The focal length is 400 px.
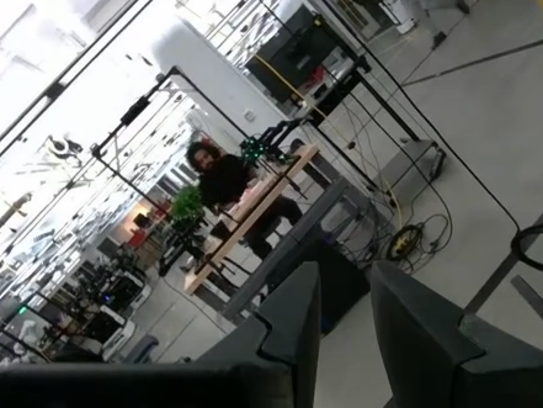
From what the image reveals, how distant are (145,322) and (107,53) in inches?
105.45

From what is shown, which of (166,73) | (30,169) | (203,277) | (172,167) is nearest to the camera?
(203,277)

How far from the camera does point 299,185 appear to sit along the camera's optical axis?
278.0cm

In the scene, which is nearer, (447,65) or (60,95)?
(60,95)

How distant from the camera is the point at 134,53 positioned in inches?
139.96

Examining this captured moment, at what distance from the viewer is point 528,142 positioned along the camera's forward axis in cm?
221.4

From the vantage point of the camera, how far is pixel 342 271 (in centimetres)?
248.4

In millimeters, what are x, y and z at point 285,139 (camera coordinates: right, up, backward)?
(107, 472, -2951)

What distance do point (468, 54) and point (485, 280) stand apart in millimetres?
3055

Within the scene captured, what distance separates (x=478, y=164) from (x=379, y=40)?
4.140 m

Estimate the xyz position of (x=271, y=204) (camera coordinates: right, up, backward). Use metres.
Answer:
(0.007, -0.001, -2.706)

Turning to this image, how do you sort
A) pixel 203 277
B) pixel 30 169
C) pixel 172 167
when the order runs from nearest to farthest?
pixel 203 277 < pixel 172 167 < pixel 30 169

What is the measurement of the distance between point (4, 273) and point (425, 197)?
4115 millimetres

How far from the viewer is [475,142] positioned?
266.9 centimetres

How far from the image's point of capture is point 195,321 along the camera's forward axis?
4.012 metres

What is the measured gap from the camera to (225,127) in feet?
11.430

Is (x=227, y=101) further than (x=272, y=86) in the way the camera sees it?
Yes

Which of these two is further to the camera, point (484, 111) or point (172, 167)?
point (172, 167)

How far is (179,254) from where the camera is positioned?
2800 millimetres

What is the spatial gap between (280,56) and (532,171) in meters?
1.720

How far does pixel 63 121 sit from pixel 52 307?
1907 millimetres

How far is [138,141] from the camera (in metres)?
3.498

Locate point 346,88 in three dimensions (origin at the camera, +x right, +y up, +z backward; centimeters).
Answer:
(53.8, 82.3, -279.9)
